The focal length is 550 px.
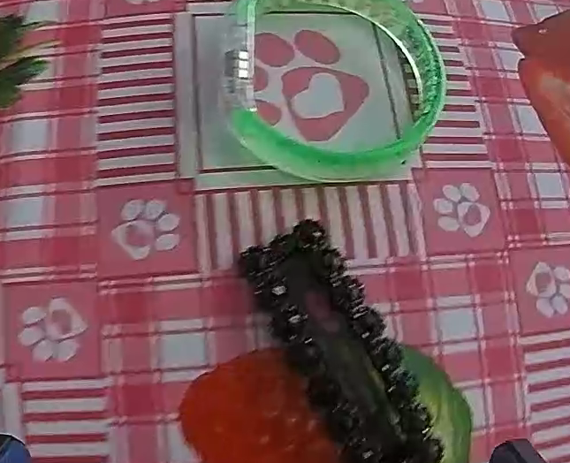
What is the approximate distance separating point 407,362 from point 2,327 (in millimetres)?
120

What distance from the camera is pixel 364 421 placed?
14.0cm

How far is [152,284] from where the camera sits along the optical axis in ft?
0.499

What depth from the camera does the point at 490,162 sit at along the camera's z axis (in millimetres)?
177

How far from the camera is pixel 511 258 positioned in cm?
16.8

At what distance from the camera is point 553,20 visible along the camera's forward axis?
202 mm

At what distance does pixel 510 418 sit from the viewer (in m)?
0.152

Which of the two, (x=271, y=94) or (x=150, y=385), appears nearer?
(x=150, y=385)

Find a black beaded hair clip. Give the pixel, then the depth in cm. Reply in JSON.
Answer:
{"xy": [339, 369], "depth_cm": 14.3}

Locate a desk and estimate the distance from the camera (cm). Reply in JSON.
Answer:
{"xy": [93, 103], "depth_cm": 16.6}

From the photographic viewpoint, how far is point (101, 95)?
16.7 centimetres

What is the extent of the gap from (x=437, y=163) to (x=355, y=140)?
0.028 meters

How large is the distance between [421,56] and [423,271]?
0.239 feet

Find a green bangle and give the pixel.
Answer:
(334,77)

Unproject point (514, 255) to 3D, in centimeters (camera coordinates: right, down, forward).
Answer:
(7.5, 0.7, 16.8)

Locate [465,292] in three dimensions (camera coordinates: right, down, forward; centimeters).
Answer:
(5.6, 1.8, 16.2)

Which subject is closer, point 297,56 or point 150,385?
point 150,385

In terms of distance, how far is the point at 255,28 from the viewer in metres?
0.181

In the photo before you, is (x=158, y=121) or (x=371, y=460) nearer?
(x=371, y=460)

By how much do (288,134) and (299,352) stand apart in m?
0.069
